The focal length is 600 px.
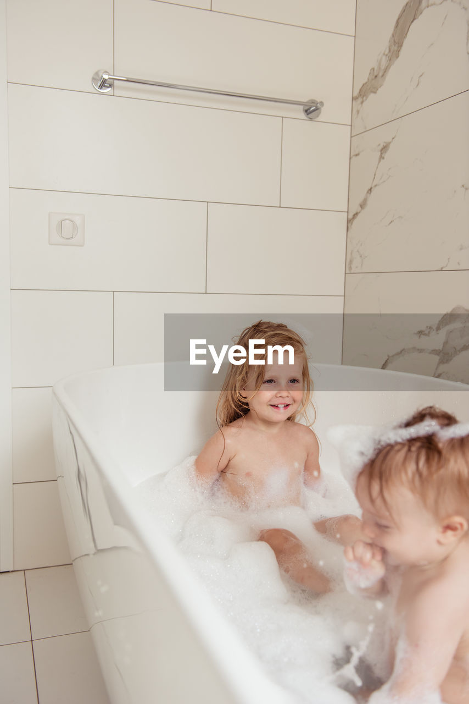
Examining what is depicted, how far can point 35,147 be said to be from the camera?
1.59 meters

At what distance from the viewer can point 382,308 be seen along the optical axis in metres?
1.76

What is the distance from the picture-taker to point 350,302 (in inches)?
75.7

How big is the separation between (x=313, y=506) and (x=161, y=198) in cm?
96

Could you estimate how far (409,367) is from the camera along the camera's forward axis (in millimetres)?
1639

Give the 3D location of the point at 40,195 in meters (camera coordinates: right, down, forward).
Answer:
(-0.52, -0.42, 1.60)

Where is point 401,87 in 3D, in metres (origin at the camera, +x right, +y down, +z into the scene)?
(0.46, -0.73, 1.66)

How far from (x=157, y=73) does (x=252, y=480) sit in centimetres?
115

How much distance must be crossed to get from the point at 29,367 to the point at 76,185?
52 cm

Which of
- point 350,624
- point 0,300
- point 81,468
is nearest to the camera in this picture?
point 350,624

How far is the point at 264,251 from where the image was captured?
184 centimetres

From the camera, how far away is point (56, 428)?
47.6 inches

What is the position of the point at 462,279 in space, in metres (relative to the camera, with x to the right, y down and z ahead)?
(0.55, -0.18, 1.46)

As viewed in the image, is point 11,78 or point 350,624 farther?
point 11,78

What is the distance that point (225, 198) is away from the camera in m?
1.78

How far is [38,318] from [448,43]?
127 centimetres

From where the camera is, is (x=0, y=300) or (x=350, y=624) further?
(x=0, y=300)

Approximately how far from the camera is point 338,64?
1.88 metres

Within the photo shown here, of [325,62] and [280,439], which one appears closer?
[280,439]

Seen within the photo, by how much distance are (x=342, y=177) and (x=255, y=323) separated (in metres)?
0.59

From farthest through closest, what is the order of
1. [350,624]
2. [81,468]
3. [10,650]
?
[10,650] → [81,468] → [350,624]

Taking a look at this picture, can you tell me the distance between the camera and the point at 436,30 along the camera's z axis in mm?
1511

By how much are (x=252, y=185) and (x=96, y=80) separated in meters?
0.52
